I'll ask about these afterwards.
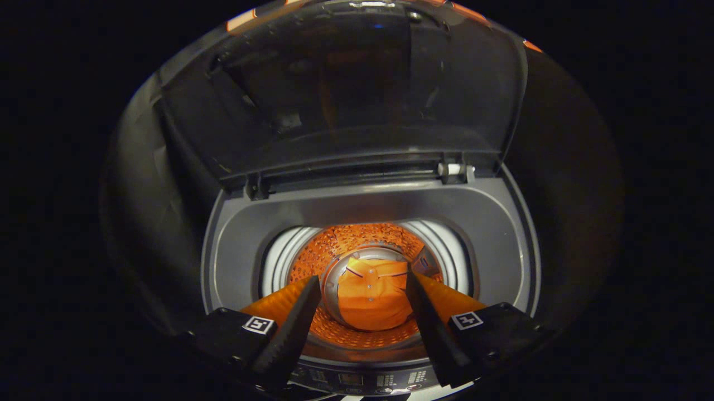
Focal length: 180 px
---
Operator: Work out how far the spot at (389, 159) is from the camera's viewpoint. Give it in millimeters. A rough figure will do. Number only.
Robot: 187
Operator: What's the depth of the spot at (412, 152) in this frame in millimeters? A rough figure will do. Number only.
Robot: 180
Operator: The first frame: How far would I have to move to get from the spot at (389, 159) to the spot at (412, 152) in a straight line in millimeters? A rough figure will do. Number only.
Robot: 26
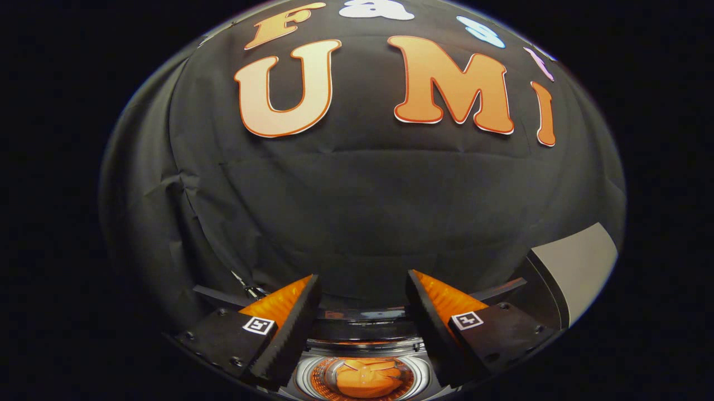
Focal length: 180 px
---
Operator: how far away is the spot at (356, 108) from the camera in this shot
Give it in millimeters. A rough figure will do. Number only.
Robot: 382
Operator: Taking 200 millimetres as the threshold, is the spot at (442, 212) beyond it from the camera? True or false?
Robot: True
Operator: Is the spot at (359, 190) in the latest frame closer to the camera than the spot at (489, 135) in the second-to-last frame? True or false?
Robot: False
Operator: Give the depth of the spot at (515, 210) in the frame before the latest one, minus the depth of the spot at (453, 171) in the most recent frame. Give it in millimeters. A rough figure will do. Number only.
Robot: -310
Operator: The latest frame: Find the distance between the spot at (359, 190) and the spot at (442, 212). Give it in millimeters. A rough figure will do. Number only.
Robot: 263
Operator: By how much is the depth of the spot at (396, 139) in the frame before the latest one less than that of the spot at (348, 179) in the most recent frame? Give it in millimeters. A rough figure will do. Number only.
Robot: 321
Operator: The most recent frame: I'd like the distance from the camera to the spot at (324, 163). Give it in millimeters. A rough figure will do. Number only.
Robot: 470
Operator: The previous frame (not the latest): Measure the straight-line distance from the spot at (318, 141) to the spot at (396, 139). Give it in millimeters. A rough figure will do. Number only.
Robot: 78
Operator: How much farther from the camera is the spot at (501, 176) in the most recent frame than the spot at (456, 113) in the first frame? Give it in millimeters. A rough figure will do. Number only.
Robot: 302
